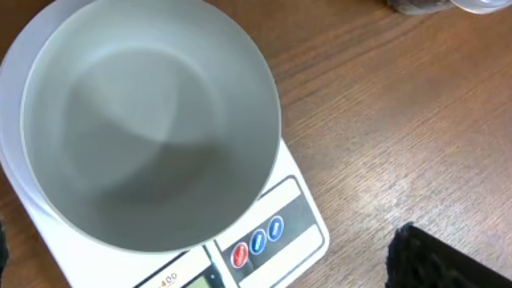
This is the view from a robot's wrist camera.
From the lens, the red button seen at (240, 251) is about 26 cm away.
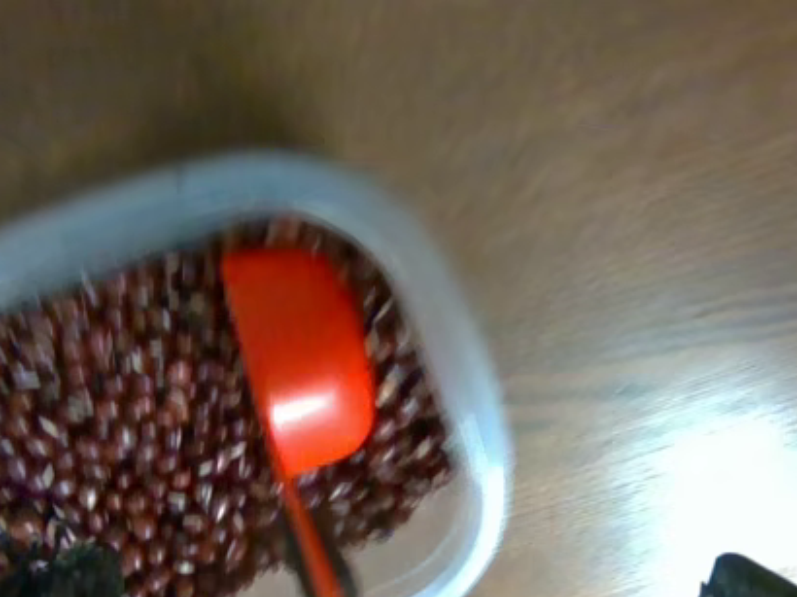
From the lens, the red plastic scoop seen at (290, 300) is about 15 cm away.
